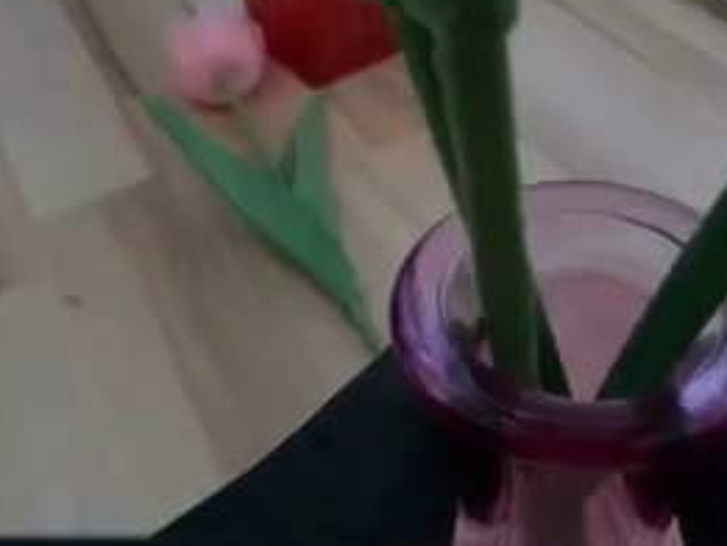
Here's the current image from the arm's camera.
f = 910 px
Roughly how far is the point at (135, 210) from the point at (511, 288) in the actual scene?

0.25 m.

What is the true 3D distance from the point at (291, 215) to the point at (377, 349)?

0.06 m.

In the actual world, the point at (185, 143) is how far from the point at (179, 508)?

0.14 m.

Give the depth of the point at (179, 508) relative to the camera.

0.24 m.

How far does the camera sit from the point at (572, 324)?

0.10 m.

